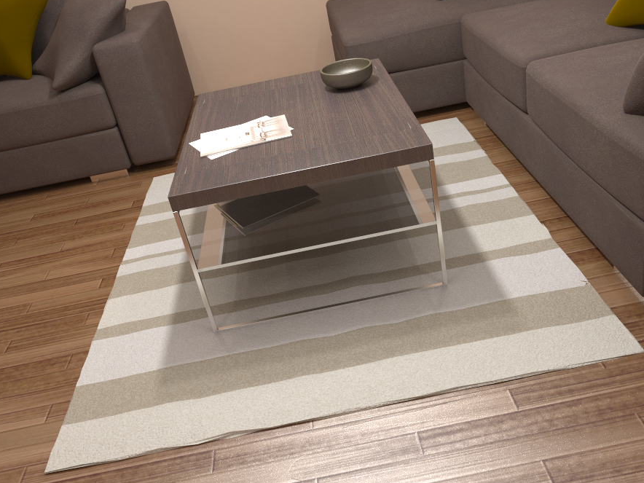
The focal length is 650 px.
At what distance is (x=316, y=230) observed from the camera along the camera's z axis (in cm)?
229

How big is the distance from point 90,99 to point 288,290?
1.86 metres

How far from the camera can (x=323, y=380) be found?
2.01 metres

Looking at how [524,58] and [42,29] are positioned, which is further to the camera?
[42,29]

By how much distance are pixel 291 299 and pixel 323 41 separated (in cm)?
308

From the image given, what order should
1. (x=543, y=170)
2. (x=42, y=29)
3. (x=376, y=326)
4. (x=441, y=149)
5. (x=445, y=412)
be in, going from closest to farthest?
1. (x=445, y=412)
2. (x=376, y=326)
3. (x=543, y=170)
4. (x=441, y=149)
5. (x=42, y=29)

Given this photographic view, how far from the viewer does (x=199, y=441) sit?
1.90 m

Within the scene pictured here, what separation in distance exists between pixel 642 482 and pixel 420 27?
265 cm

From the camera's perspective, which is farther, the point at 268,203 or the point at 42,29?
the point at 42,29

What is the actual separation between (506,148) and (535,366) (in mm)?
1593

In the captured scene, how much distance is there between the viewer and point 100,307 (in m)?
2.64

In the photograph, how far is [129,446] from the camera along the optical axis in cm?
192

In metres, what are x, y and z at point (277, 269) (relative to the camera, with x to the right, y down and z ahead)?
(-0.18, 0.11, 2.62)

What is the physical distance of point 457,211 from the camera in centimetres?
276

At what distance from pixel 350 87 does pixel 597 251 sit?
3.79 ft

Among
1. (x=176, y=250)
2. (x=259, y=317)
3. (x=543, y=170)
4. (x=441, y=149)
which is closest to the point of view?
(x=259, y=317)

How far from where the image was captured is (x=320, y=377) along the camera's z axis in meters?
2.02

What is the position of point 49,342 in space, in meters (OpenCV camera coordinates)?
(-1.03, 0.38, 2.49)

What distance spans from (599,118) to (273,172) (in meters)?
1.05

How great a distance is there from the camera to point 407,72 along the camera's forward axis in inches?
143

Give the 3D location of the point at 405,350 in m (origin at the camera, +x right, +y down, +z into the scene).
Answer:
(0.27, 0.35, 2.05)

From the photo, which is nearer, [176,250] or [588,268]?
[588,268]

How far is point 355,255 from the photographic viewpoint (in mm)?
2601
